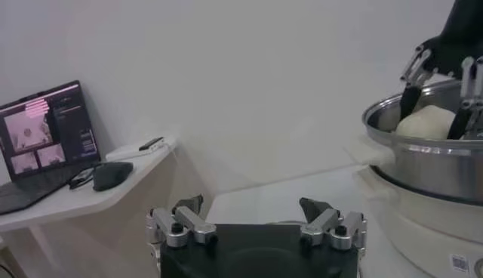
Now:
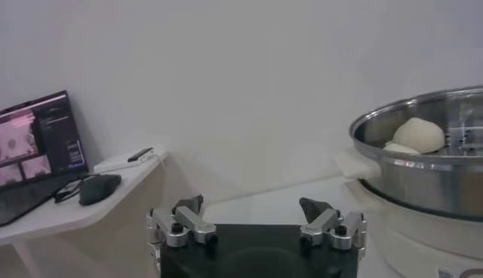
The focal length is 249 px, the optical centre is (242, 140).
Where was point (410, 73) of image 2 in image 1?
hidden
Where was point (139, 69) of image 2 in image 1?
[150, 58]
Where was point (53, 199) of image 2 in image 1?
[68, 186]
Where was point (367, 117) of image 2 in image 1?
[381, 105]
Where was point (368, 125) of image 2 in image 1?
[382, 112]
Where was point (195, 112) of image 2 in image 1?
[205, 101]
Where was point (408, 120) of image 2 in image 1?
[424, 108]
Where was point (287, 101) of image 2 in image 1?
[297, 91]
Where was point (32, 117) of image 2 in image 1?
[46, 107]
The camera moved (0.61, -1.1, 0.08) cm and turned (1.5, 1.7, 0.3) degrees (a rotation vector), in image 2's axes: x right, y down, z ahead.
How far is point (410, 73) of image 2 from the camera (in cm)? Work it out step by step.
In image 1: hidden, so can't triangulate
Estimated depth: about 62.0 cm
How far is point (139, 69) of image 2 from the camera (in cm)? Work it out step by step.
In image 1: (150, 58)
Lens distortion: small
Without the rotation = (150, 58) rotated by (-1.5, -1.7, -0.3) degrees = (142, 65)
Shift in y = 65 - 69 = -4 px, too small to triangulate
Estimated depth: about 70.1 cm
